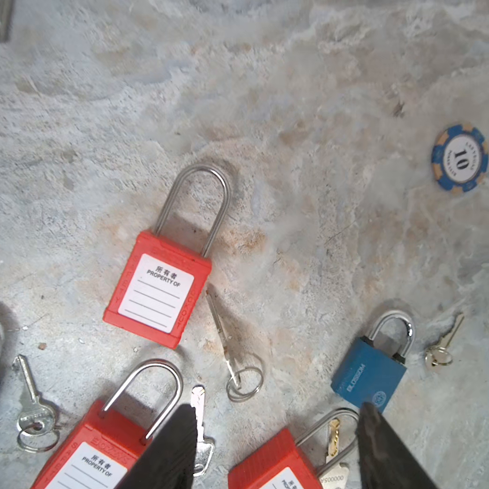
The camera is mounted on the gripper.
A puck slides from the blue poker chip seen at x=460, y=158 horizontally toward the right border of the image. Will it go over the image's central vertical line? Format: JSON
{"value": "no"}

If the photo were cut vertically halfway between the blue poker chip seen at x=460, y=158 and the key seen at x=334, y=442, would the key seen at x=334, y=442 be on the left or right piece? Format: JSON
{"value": "left"}

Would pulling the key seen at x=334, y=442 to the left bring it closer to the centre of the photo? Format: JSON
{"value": "yes"}

